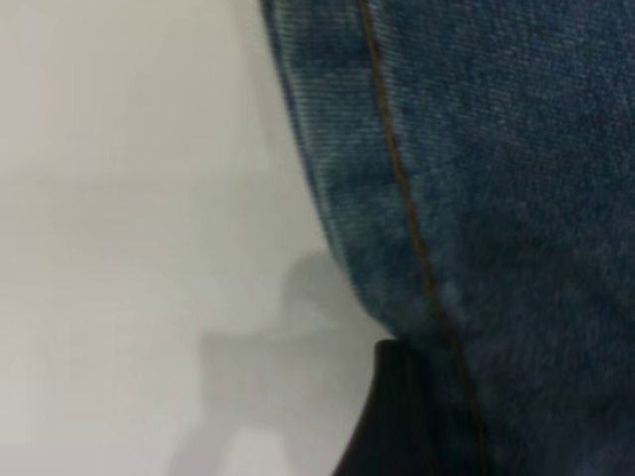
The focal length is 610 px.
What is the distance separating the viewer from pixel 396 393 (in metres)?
0.102

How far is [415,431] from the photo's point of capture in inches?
3.60

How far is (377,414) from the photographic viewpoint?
0.096m
